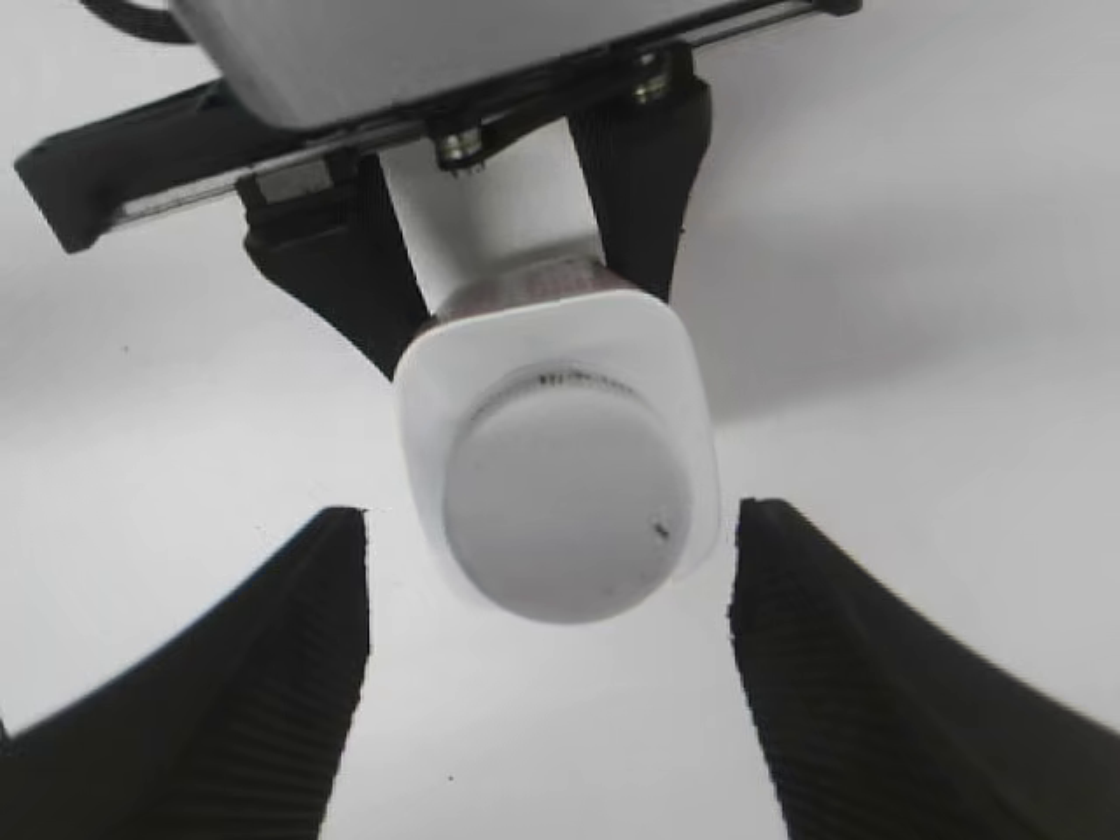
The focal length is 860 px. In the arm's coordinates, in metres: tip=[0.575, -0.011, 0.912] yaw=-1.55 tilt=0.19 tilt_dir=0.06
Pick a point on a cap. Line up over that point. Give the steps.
Cap: at (560, 499)
Spot straight below the gripper: (555, 539)
Error right in the image ≈ 0.001 m
Error up in the image ≈ 0.007 m
Image right, in the arm's axes = (cos(yaw), sin(yaw)) = (cos(-1.55), sin(-1.55)) = (0.021, -1.000)
Image up, in the arm's axes = (-sin(yaw), cos(yaw)) = (1.000, 0.021)
Move = error right × image right + error up × image up = 0.001 × (0.021, -1.000) + 0.007 × (1.000, 0.021) = (0.007, -0.001) m
Target = tip + move = (0.575, -0.011) + (0.007, -0.001) = (0.582, -0.012) m
Length of the move = √(0.007² + (-0.001)²) = 0.007 m
Already lined up (within 0.02 m)? 0.007 < 0.02, so yes
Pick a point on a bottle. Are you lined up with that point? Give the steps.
Bottle: at (674, 375)
Spot straight below the gripper: (555, 539)
Error right in the image ≈ 0.021 m
Error up in the image ≈ 0.020 m
Image right, in the arm's axes = (cos(yaw), sin(yaw)) = (cos(-1.55), sin(-1.55)) = (0.021, -1.000)
Image up, in the arm's axes = (-sin(yaw), cos(yaw)) = (1.000, 0.021)
Move = error right × image right + error up × image up = 0.021 × (0.021, -1.000) + 0.020 × (1.000, 0.021) = (0.020, -0.021) m
Target = tip + move = (0.575, -0.011) + (0.020, -0.021) = (0.595, -0.032) m
Length of the move = √(0.020² + (-0.021)²) = 0.029 m
Lined up (within 0.02 m)? 0.029 ≥ 0.02, so no
